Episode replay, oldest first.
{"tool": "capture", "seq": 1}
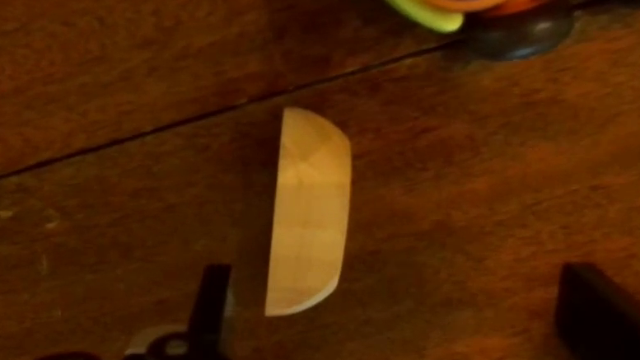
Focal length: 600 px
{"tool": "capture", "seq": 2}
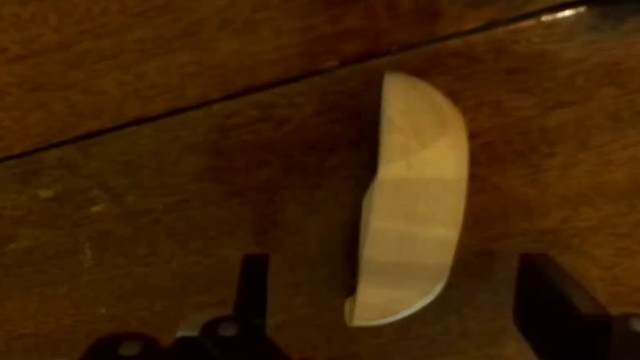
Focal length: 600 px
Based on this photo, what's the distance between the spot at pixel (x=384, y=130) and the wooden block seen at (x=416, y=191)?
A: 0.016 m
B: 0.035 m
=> A
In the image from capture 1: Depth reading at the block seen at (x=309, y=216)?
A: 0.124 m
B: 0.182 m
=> B
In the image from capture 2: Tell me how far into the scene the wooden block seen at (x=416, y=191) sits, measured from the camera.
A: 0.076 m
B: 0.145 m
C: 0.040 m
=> B
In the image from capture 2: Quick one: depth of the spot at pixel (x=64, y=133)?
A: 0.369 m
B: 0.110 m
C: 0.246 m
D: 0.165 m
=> D
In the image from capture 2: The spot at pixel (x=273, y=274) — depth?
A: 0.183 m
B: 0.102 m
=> A
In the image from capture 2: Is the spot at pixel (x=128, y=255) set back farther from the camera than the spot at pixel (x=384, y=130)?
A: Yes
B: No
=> A
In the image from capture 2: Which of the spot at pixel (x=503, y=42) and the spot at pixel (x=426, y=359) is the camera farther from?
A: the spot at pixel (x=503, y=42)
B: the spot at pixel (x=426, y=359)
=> B
